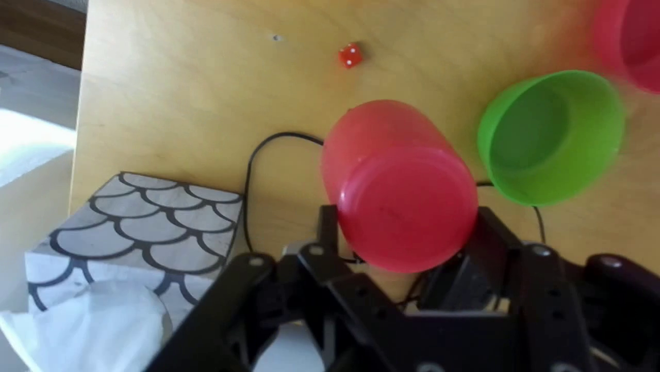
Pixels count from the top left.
the point at (412, 120) depth from viewpoint ... 17.5cm
foreground pick, the point at (106, 92) vs the point at (361, 299) ... the point at (361, 299)
camera range to the point at (246, 26) ... 30.2cm
the point at (593, 317) z-depth ... 11.5cm
greater camera distance (the point at (294, 92), the point at (630, 276)) ... the point at (294, 92)
distance between the point at (593, 317) and the point at (294, 92) ... 26.8cm
3D distance between the point at (361, 299) and the point at (630, 276) ... 8.0cm
